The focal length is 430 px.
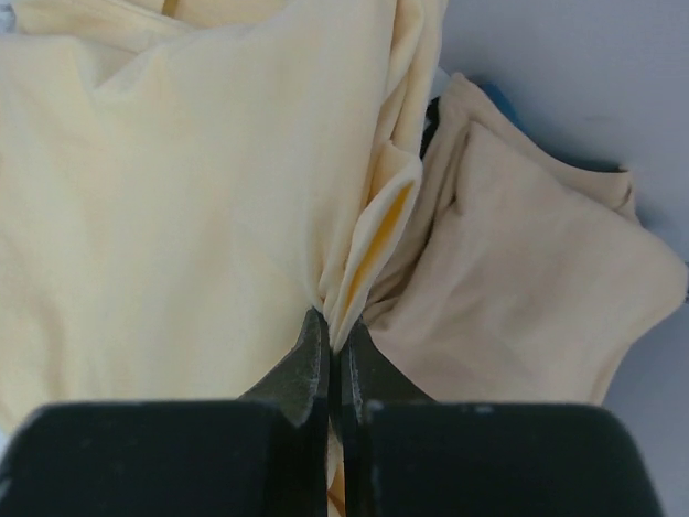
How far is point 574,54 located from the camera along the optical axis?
0.240m

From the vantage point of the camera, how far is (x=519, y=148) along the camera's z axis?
283 millimetres

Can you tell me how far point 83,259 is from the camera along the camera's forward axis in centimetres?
21.3

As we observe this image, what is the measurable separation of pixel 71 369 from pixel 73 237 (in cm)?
6.9

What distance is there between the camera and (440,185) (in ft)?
0.850

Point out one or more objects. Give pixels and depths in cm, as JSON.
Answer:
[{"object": "pale yellow t-shirt", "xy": [180, 215], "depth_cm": 19.4}]

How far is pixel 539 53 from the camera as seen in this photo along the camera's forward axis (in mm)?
255

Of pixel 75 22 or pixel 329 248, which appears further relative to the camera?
pixel 75 22

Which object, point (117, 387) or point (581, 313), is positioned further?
point (581, 313)

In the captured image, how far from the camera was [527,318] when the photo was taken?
0.293 metres

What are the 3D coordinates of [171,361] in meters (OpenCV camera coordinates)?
(-0.080, 0.047, 0.197)

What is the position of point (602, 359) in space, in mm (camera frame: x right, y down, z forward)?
(199, 78, 329)

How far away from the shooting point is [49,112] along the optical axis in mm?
206

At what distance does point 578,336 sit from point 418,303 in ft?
0.459

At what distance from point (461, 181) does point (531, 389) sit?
16.2cm

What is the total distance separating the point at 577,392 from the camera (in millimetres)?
328

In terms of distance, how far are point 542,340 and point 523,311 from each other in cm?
3.0

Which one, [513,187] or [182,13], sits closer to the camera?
[182,13]
